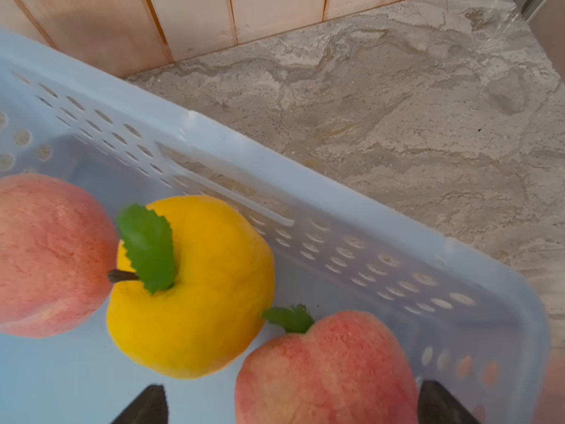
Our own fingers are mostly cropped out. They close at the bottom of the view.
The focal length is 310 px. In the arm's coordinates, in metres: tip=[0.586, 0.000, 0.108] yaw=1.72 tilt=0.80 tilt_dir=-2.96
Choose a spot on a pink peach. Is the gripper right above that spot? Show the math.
Pink peach: pixel (326, 409)
Spot straight below the gripper: (293, 393)
Error right in the image ≈ 0.011 m
Error up in the image ≈ -0.005 m
Image right, in the arm's axes = (cos(yaw), sin(yaw)) = (cos(1.72), sin(1.72)) = (-0.149, 0.989)
Image up, in the arm's axes = (-sin(yaw), cos(yaw)) = (-0.989, -0.149)
Move = error right × image right + error up × image up = 0.011 × (-0.149, 0.989) + (-0.005) × (-0.989, -0.149) = (0.003, 0.012) m
New position = tip + move = (0.586, 0.000) + (0.003, 0.012) = (0.589, 0.012) m
Distance to move = √(0.003² + 0.012²) = 0.012 m
Lined up (within 0.02 m)? 0.012 < 0.02, so yes
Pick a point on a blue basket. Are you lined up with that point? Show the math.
Blue basket: pixel (369, 258)
Spot straight below the gripper: (293, 393)
Error right in the image ≈ 0.031 m
Error up in the image ≈ 0.048 m
Image right, in the arm's axes = (cos(yaw), sin(yaw)) = (cos(1.72), sin(1.72)) = (-0.149, 0.989)
Image up, in the arm's axes = (-sin(yaw), cos(yaw)) = (-0.989, -0.149)
Move = error right × image right + error up × image up = 0.031 × (-0.149, 0.989) + 0.048 × (-0.989, -0.149) = (-0.052, 0.024) m
New position = tip + move = (0.586, 0.000) + (-0.052, 0.024) = (0.534, 0.024) m
Distance to move = √((-0.052)² + 0.024²) = 0.057 m
Lined up (within 0.02 m)? 0.057 ≥ 0.02, so no
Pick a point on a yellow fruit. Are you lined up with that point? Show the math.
Yellow fruit: pixel (199, 297)
Spot straight below the gripper: (293, 393)
Error right in the image ≈ -0.036 m
Error up in the image ≈ 0.031 m
Image right, in the arm's axes = (cos(yaw), sin(yaw)) = (cos(1.72), sin(1.72)) = (-0.149, 0.989)
Image up, in the arm's axes = (-sin(yaw), cos(yaw)) = (-0.989, -0.149)
Move = error right × image right + error up × image up = -0.036 × (-0.149, 0.989) + 0.031 × (-0.989, -0.149) = (-0.025, -0.040) m
New position = tip + move = (0.586, 0.000) + (-0.025, -0.040) = (0.561, -0.040) m
Distance to move = √((-0.025)² + (-0.040)²) = 0.047 m
Lined up (within 0.02 m)? 0.047 ≥ 0.02, so no
